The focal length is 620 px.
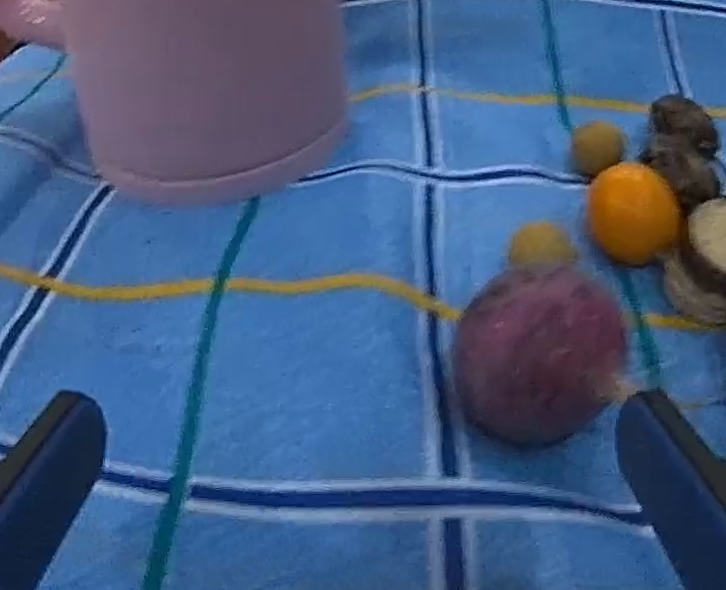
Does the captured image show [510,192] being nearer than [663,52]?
Yes

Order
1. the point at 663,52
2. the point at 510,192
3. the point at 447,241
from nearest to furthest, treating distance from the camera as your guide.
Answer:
the point at 447,241 < the point at 510,192 < the point at 663,52

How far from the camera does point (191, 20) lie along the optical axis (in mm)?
216

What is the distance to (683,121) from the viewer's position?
0.865 feet

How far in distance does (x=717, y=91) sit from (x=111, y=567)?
0.383 m

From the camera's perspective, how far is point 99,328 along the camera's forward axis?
21.2 centimetres

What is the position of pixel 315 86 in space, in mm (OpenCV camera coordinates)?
(-22, -93, 266)

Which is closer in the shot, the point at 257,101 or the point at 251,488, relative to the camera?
the point at 251,488

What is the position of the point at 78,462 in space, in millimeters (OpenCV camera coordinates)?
(-51, 31, 100)

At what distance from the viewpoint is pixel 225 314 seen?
0.215 m

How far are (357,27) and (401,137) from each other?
0.103m

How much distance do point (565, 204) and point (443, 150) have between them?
0.067 m

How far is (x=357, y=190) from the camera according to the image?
0.265m

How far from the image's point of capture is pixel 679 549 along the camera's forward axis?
85 mm

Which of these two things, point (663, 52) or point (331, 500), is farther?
point (663, 52)

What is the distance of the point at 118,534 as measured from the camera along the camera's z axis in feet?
0.512

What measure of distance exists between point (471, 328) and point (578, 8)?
266 mm

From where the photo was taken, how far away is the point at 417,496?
0.534ft

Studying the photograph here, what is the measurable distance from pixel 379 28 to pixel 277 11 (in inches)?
5.25

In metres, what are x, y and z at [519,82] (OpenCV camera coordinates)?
(0.089, -0.118, 0.324)

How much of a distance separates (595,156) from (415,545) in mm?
186

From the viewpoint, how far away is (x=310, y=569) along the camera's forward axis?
0.493ft

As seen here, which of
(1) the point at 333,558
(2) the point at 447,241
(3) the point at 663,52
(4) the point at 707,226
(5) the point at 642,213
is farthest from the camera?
(3) the point at 663,52
